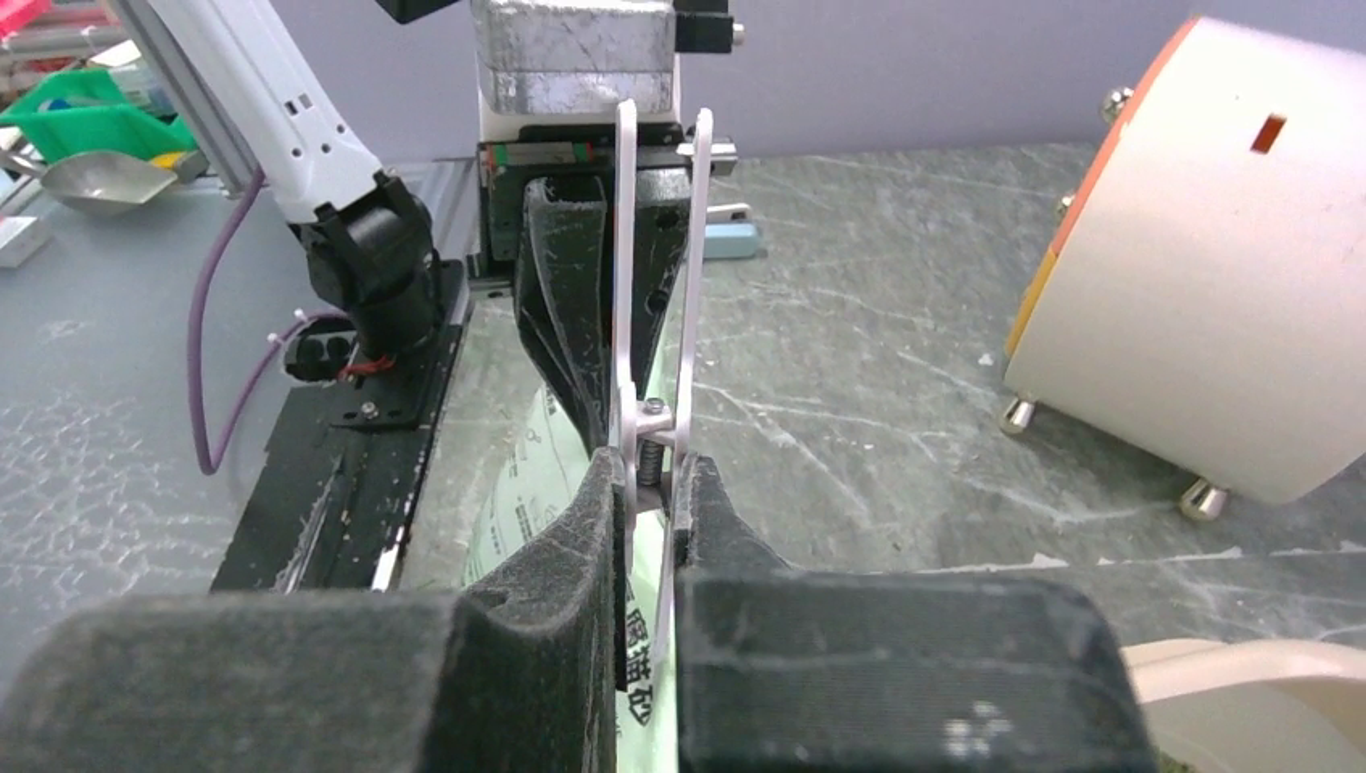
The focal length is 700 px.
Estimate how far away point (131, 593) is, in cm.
45.3
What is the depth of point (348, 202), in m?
0.475
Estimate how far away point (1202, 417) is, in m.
0.379
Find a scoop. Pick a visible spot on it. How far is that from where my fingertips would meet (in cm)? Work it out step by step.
Where the fingertips would meet: pixel (668, 471), depth: about 14.9 cm
Scoop: pixel (102, 181), depth: about 75.0 cm
Ahead = object depth - fingertip depth = 75.0 - 14.9 = 60.1 cm
Right of the fingertips: about -63.9 cm
Down from the fingertips: about -23.8 cm
Straight-line distance = sqrt(ahead^2 + right^2 + down^2) = sqrt(60.1^2 + (-63.9)^2 + (-23.8)^2) = 90.9 cm
